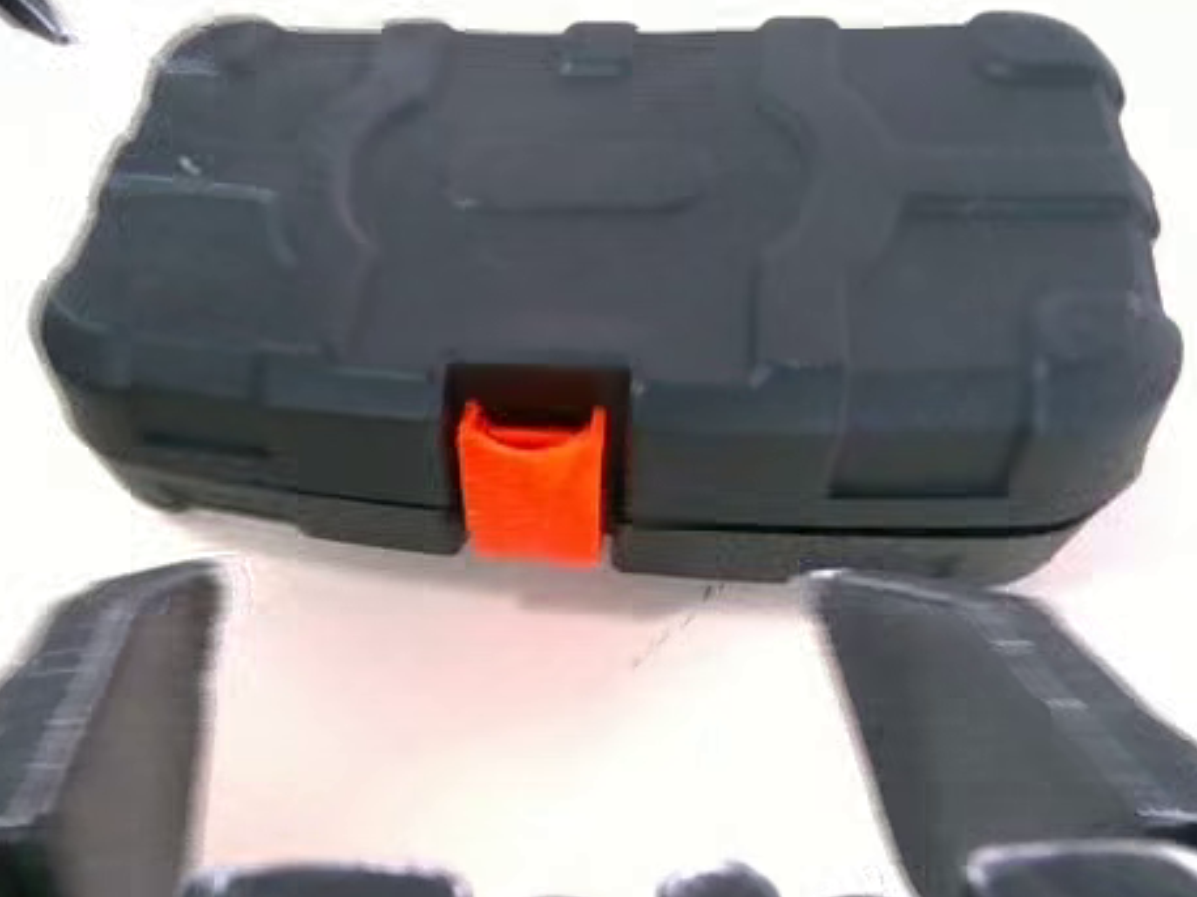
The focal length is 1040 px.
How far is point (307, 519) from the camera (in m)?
0.219
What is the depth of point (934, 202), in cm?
19.3
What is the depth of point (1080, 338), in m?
0.173
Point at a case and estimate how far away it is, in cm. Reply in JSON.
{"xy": [675, 207], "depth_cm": 19.9}
